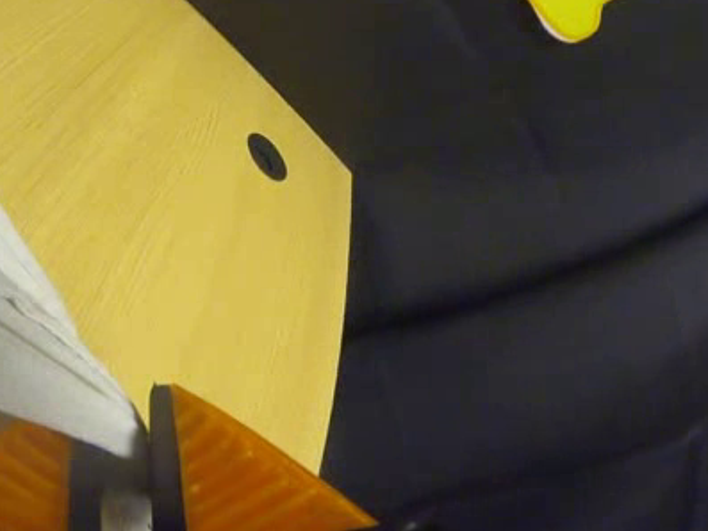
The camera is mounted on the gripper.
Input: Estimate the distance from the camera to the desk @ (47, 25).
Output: Roughly 0.336 metres.
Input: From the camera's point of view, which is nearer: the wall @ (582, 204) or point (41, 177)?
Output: Point (41, 177).
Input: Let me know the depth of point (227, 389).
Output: Roughly 0.346 metres.
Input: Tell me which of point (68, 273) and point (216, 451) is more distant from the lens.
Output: Point (68, 273).
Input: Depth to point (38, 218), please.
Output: Roughly 0.271 metres.
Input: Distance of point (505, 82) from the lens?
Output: Roughly 0.558 metres.
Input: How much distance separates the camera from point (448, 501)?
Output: Roughly 0.640 metres.
